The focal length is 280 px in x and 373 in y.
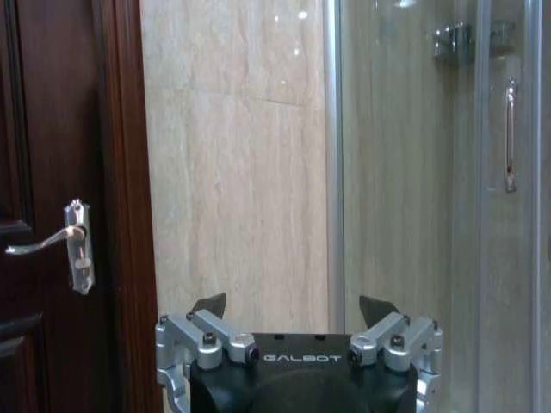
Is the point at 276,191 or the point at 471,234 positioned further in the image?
the point at 276,191

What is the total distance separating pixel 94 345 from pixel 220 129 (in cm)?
44.7

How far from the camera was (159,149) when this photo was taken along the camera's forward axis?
0.566 meters

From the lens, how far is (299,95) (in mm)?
758

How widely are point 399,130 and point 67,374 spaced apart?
847mm

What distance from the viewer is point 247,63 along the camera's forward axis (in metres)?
0.670

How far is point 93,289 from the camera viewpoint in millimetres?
592

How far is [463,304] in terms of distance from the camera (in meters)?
0.588

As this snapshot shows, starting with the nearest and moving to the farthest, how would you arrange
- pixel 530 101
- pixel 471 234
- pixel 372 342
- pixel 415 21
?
pixel 372 342, pixel 530 101, pixel 471 234, pixel 415 21

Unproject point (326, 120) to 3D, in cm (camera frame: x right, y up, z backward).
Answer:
(13.7, 19.0, -81.4)

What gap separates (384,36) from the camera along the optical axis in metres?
0.715

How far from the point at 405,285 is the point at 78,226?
734 mm

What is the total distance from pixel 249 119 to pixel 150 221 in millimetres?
287

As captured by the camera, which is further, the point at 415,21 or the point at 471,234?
the point at 415,21

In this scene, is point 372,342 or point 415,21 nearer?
point 372,342

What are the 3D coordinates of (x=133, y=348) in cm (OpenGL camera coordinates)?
(-28.4, -20.5, -54.3)

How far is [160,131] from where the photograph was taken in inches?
22.30

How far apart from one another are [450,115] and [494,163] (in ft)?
0.379

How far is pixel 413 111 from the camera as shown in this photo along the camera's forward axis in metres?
0.664

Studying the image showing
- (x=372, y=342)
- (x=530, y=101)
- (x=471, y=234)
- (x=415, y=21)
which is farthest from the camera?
(x=415, y=21)

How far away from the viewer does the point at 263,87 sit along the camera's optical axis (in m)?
0.696

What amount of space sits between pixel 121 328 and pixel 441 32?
0.814 meters

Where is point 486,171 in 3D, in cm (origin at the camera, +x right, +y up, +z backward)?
(40.5, 5.3, -54.6)
